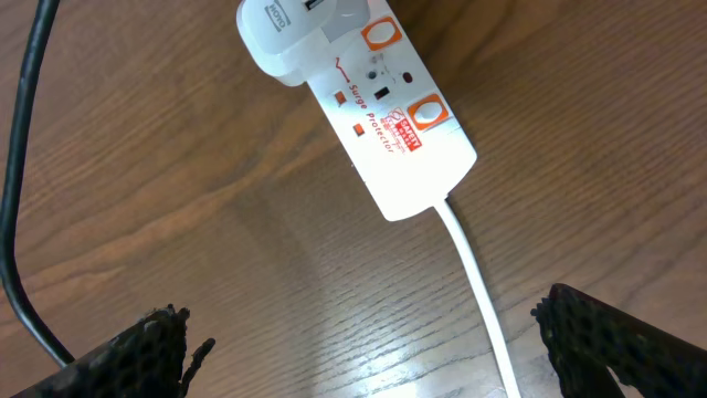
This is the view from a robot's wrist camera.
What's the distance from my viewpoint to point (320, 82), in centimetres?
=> 21.3 cm
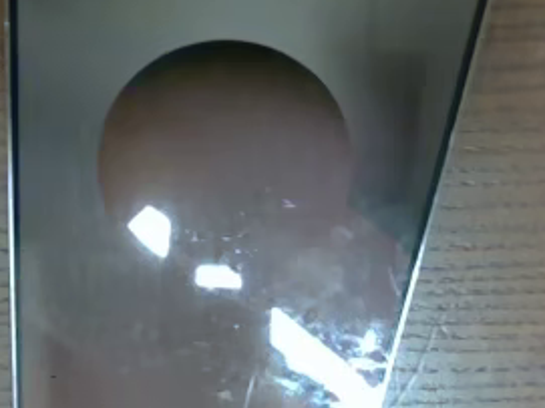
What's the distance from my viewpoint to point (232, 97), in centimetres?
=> 11.1 cm
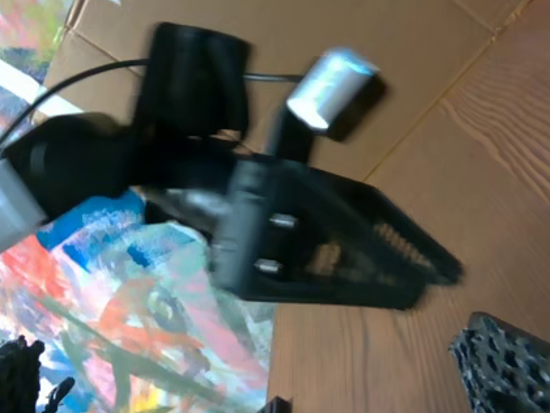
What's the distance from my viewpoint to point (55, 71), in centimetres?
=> 77.4 cm
